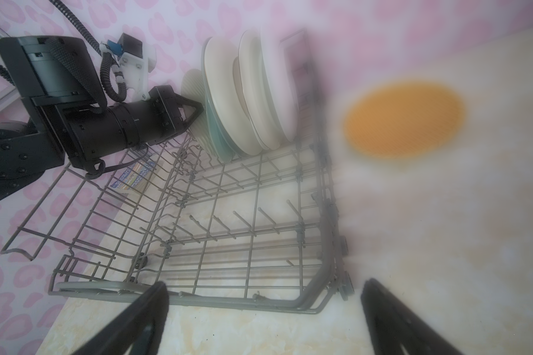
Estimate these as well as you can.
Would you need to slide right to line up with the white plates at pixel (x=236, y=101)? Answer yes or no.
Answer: no
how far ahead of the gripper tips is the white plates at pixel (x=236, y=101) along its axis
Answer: The fingertips would draw even with the white plates at pixel (x=236, y=101) after a forward move of 0.297 m.
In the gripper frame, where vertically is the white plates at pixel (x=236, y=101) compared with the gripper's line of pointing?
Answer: In the wrist view, the vertical jog that puts the tool tip in line with the white plates at pixel (x=236, y=101) is 0.045 m up.
